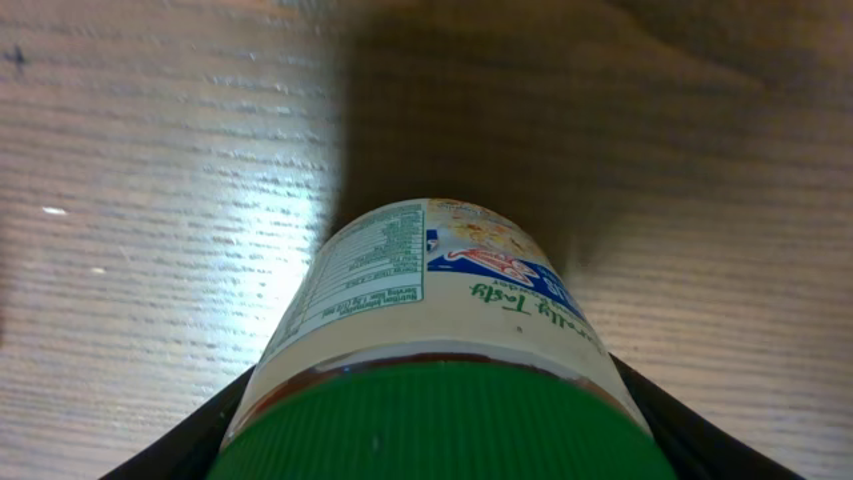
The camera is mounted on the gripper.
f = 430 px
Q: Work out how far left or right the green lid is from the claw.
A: Close to 0.003 meters right.
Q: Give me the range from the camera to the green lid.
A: About 0.048 meters.
